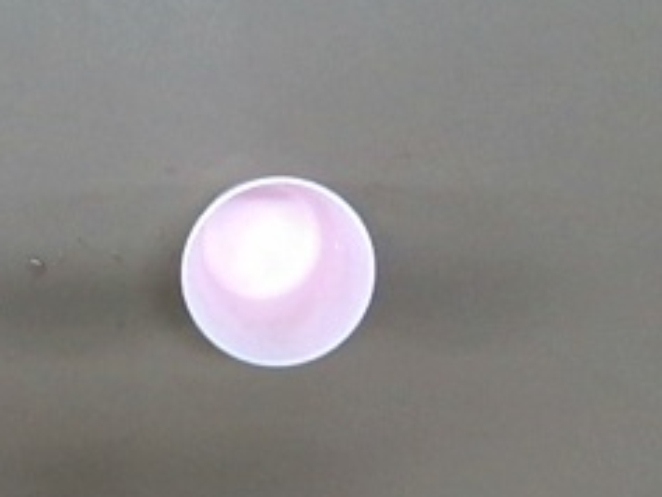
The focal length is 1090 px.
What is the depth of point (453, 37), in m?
0.48
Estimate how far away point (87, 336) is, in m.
0.52
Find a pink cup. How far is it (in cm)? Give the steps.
Position in the image: (277, 255)
Endpoints: (182, 270), (372, 270)
Size in pixels = 372 - 182 = 190 px
True size ≈ 8.4 cm
Depth = focal length × true size / size in pixels = 1090 × 8.4 / 190 = 48.2 cm
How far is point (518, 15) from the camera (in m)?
0.48
